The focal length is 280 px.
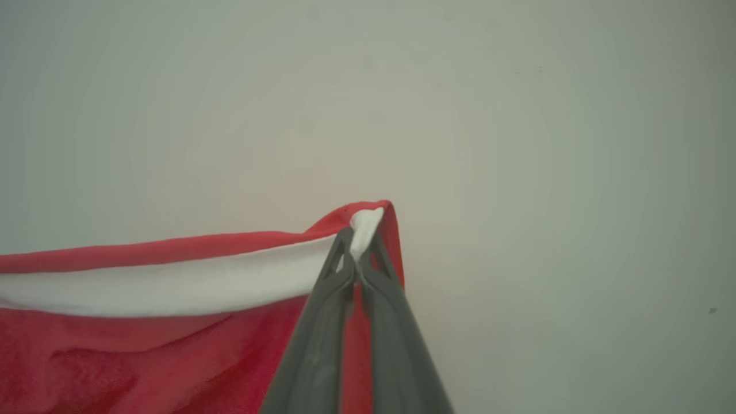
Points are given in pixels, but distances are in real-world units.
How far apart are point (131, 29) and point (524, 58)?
1.237 feet

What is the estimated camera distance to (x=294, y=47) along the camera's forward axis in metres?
0.255

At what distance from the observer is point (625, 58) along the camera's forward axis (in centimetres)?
22.1

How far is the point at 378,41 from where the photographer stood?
0.246 m

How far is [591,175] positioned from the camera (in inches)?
8.87

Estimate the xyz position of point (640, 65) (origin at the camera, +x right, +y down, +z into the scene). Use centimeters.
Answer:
(22.3, -11.5, 21.9)

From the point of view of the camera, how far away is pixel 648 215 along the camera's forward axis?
0.221 m

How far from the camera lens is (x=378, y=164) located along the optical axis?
0.248 metres

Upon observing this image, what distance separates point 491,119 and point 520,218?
8.7 cm

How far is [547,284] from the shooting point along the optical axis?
9.16 inches

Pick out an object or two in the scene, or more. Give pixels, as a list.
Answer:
- garment (144, 345)

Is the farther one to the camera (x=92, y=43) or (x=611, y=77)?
(x=92, y=43)

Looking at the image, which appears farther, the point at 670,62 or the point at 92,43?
the point at 92,43

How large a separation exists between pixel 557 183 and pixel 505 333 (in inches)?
5.25

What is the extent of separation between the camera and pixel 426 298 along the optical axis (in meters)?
0.243

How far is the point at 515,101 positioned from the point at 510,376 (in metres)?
0.235

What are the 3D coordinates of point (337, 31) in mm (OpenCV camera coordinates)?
(-27, -157, 252)
